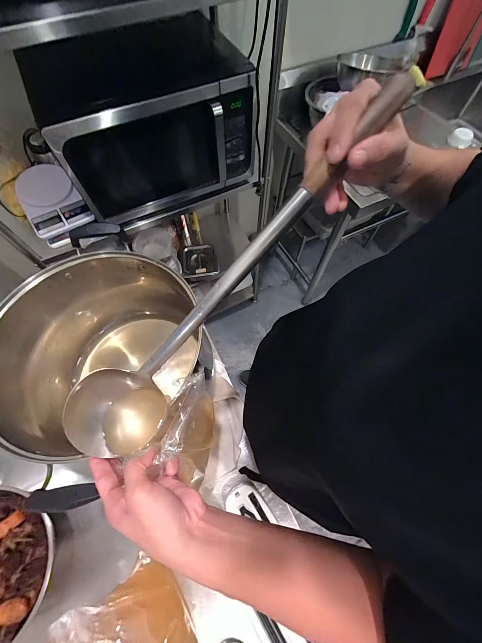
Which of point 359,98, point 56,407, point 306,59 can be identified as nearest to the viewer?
point 359,98

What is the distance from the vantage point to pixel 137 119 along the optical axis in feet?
1.807

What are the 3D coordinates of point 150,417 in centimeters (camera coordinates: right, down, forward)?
(-11.0, 11.6, 31.7)

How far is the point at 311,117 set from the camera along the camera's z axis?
993 mm

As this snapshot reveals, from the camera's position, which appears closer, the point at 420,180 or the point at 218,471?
the point at 420,180

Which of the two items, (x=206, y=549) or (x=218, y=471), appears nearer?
(x=206, y=549)

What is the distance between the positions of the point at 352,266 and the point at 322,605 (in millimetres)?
1683

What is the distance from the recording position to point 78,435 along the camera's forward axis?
0.277 meters

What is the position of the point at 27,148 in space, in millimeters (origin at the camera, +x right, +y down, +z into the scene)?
(-587, -474, 718)

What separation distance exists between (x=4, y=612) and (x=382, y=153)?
0.739 meters

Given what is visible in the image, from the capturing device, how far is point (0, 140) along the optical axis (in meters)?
0.672

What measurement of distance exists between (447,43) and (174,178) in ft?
4.089

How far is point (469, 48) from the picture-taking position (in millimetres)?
1078

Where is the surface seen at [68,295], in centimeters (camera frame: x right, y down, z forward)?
(-33.3, -5.0, 50.5)

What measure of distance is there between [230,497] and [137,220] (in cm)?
75.1

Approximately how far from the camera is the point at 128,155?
0.625 meters

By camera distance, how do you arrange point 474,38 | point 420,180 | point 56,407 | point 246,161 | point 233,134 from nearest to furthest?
point 420,180 < point 56,407 < point 233,134 < point 246,161 < point 474,38

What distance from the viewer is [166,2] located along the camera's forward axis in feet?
1.430

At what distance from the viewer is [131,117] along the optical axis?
21.44 inches

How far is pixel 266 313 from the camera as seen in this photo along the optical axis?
154.9cm

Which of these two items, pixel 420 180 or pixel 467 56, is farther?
pixel 467 56

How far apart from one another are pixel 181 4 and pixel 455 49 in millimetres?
1272

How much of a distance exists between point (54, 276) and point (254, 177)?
0.653 m
